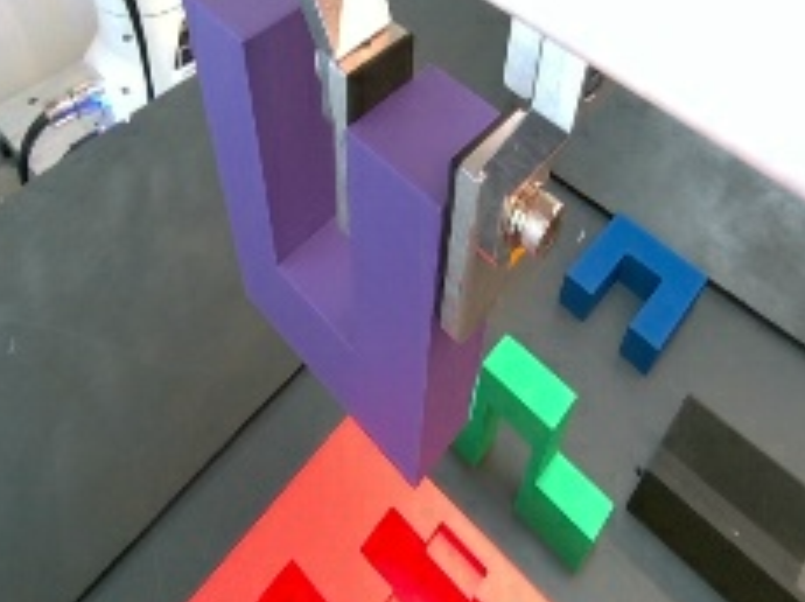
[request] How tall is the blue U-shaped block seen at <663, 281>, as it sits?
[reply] 3.1 centimeters
